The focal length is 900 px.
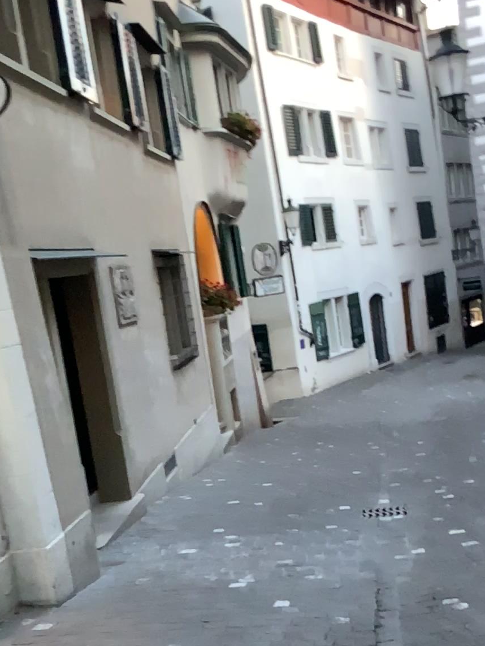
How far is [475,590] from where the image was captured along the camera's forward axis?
4.29 meters

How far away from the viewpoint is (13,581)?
494 centimetres

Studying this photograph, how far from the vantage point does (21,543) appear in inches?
195

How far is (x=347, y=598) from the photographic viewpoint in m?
4.46

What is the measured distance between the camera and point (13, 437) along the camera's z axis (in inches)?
196
